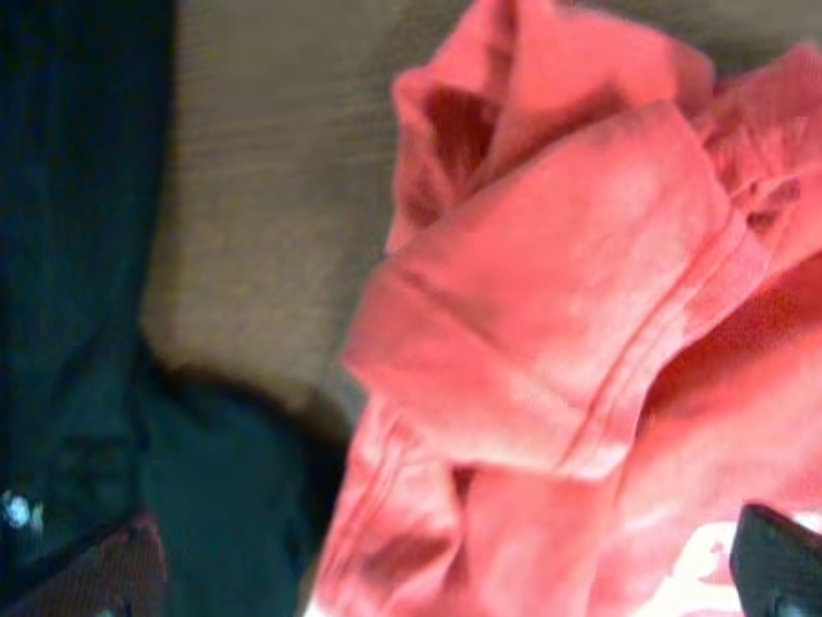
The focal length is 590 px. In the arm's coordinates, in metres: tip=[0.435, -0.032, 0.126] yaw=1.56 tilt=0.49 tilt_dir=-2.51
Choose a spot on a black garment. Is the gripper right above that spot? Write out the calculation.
Black garment: at (37, 417)
Going straight down, the gripper lands at: (520, 441)
Error right in the image ≈ -0.248 m
Error up in the image ≈ -0.027 m (measured parallel to the ground, though from here the point appears above the landing spot)
Image right, in the arm's axes = (cos(yaw), sin(yaw)) = (cos(1.56), sin(1.56)) = (0.011, 1.000)
Image up, in the arm's axes = (-sin(yaw), cos(yaw)) = (-1.000, 0.011)
Move = error right * image right + error up * image up = -0.248 * (0.011, 1.000) + (-0.027) * (-1.000, 0.011) = (0.024, -0.248) m
Target = tip + move = (0.435, -0.032) + (0.024, -0.248) = (0.459, -0.280) m
Distance to move = sqrt(0.024^2 + (-0.248)^2) = 0.249 m
Lined up (within 0.02 m)? 0.249 >= 0.02, so no
